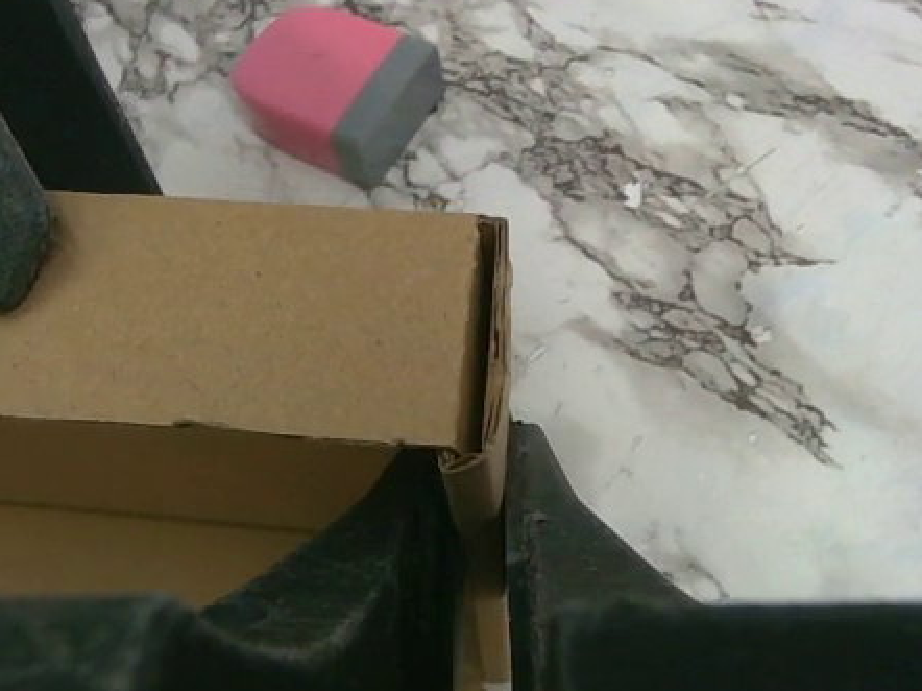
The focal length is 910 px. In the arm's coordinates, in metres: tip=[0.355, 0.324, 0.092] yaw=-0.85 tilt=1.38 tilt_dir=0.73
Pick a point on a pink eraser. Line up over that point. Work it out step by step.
Pink eraser: at (338, 80)
Spot straight below the gripper: (486, 441)
Gap right in the image ≈ -0.048 m
Gap up in the image ≈ 0.129 m
Image right, in the arm's axes = (cos(yaw), sin(yaw)) = (cos(-0.85), sin(-0.85)) = (0.660, -0.751)
Image up, in the arm's axes = (-sin(yaw), cos(yaw)) = (0.751, 0.660)
Move = gap right × image right + gap up × image up = -0.048 × (0.660, -0.751) + 0.129 × (0.751, 0.660) = (0.065, 0.121) m
Target = tip + move = (0.355, 0.324) + (0.065, 0.121) = (0.420, 0.445) m
Distance to move = √(0.065² + 0.121²) = 0.137 m
Lined up already (within 0.02 m)? 0.137 ≥ 0.02, so no
